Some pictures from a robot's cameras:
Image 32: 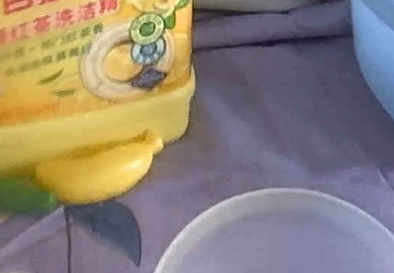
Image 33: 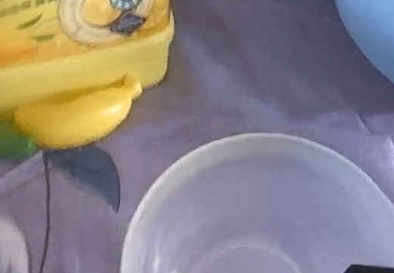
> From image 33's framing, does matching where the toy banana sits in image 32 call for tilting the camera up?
yes
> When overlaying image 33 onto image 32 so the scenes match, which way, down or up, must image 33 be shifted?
down
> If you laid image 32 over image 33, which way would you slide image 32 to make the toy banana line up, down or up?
up
